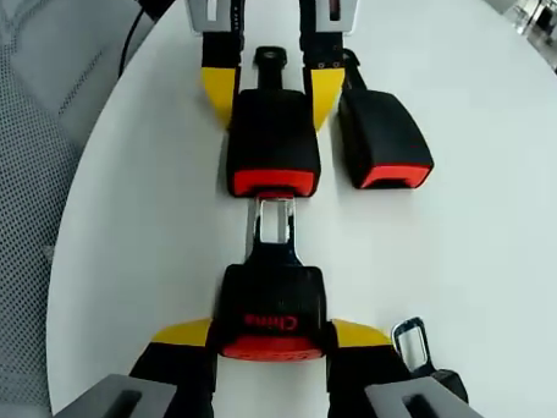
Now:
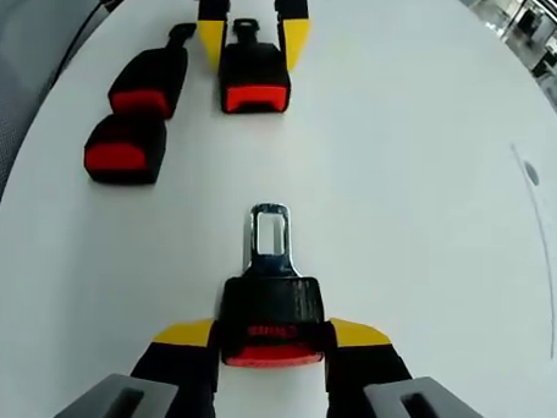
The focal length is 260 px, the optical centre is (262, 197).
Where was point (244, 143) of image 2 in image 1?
[382, 226]
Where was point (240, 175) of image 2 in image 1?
[382, 267]
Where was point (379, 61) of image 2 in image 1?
[470, 105]
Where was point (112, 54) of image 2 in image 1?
[178, 81]
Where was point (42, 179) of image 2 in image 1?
[111, 262]
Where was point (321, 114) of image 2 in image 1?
[442, 182]
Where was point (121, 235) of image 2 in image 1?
hidden
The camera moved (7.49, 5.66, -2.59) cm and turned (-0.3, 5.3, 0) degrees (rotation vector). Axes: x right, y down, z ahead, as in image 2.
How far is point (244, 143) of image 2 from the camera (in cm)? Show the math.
Match in image 1: (382, 226)
Lens distortion: too large to triangulate
Depth by eye: about 18.6 cm
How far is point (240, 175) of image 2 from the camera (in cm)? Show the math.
Match in image 1: (382, 267)
Lens distortion: too large to triangulate
Depth by eye: about 17.5 cm
